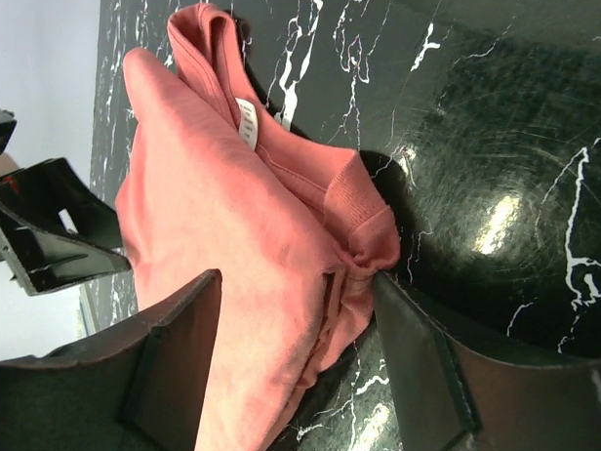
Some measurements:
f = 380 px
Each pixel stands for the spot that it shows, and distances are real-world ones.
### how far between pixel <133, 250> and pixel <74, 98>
45.5 centimetres

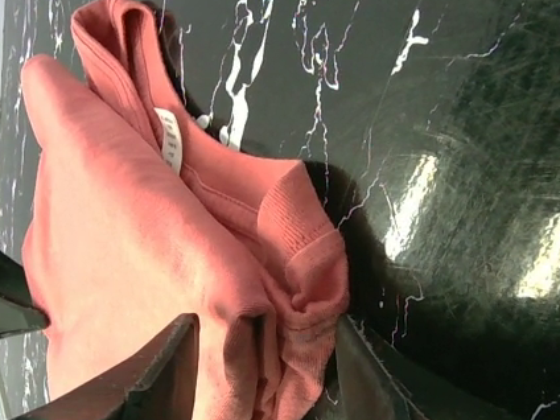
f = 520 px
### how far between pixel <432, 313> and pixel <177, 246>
8.6 centimetres

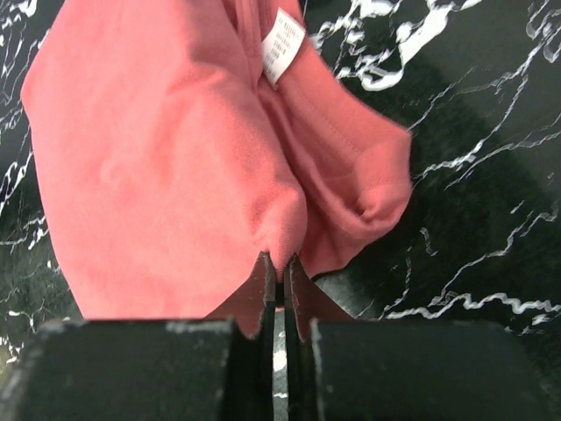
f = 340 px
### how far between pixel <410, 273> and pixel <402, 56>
10.7 centimetres

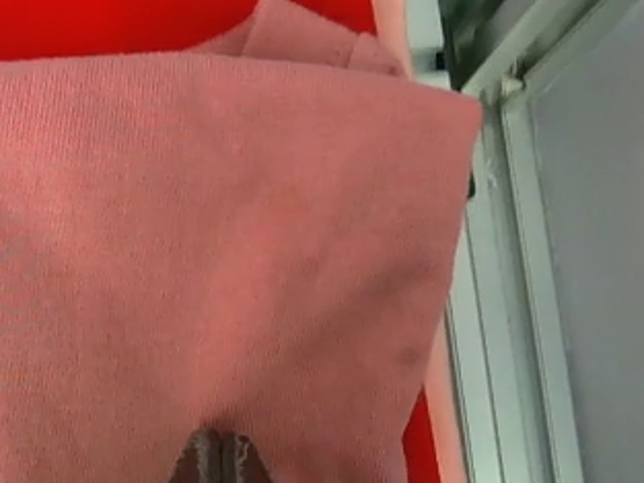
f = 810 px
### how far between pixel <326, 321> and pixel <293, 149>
3.3 centimetres

